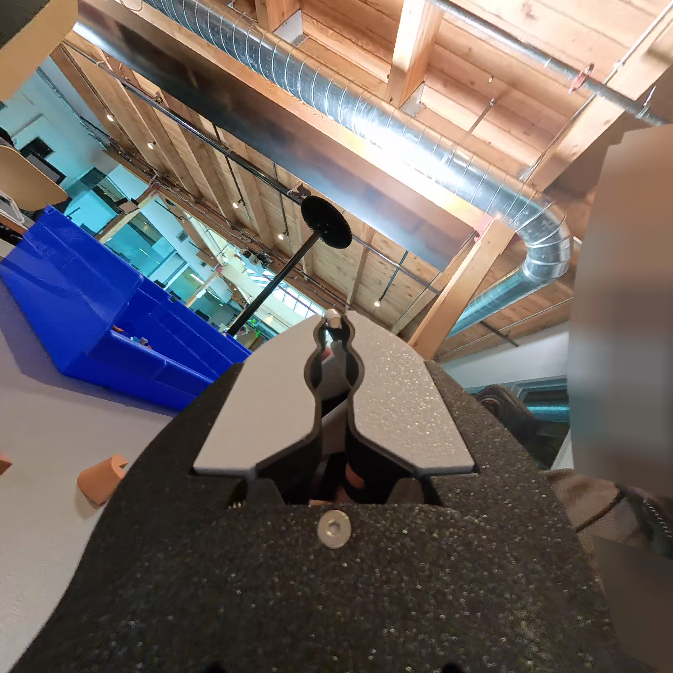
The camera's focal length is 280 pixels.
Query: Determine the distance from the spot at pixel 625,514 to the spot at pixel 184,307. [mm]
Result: 617 millimetres
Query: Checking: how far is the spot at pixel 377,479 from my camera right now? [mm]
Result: 72 millimetres
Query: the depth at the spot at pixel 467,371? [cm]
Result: 454.4 centimetres
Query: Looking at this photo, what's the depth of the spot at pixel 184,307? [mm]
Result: 516 millimetres
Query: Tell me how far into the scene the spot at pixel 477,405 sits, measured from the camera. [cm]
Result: 7.8 centimetres
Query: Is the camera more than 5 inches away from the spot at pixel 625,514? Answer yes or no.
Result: yes
